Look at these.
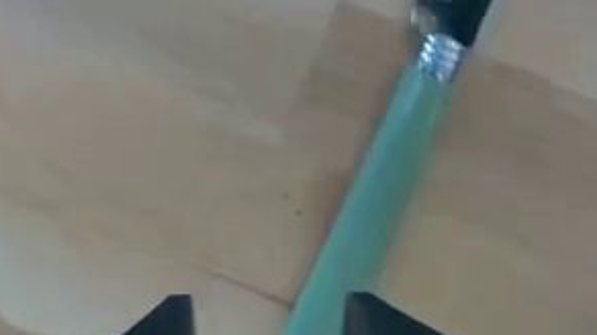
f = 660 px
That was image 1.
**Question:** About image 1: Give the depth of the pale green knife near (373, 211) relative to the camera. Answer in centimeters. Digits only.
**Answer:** 18.8

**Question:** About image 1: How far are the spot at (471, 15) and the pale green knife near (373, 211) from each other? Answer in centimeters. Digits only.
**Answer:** 5.6

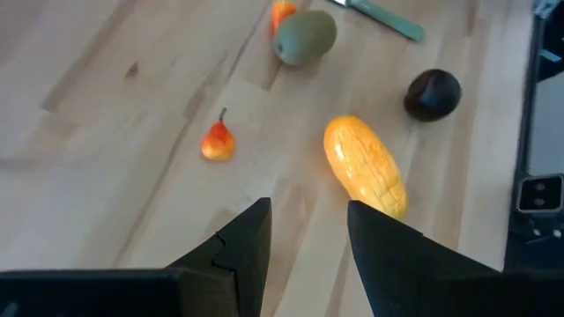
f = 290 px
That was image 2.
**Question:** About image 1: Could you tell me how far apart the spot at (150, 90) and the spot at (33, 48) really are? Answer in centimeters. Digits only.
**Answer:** 3.6

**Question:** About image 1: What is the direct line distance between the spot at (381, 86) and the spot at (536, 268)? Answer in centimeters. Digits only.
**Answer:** 6.8

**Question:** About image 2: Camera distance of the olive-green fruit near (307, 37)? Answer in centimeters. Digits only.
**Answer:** 27.7

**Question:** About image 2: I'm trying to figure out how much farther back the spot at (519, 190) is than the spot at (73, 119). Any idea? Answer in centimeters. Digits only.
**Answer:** 8.2

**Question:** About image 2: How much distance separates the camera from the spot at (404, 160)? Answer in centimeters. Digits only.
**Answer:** 32.0

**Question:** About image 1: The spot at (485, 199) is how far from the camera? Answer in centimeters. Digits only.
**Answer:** 19.2

